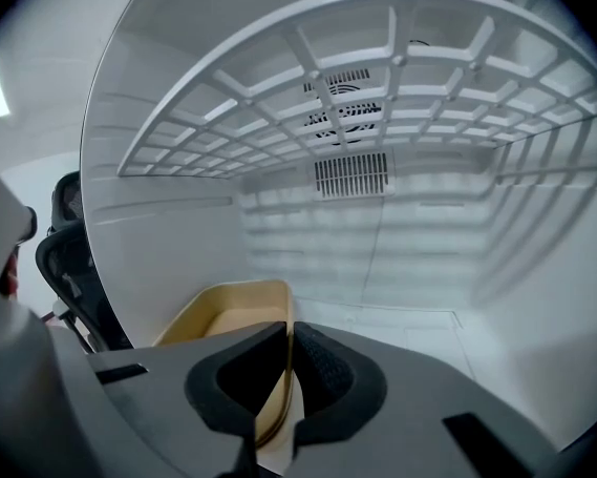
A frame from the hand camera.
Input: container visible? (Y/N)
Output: Y
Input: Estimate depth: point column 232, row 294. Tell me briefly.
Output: Estimated at 7.0 in.
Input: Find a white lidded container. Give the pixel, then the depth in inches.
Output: I don't see the white lidded container anywhere in the frame.
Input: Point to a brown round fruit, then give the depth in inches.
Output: I don't see a brown round fruit.
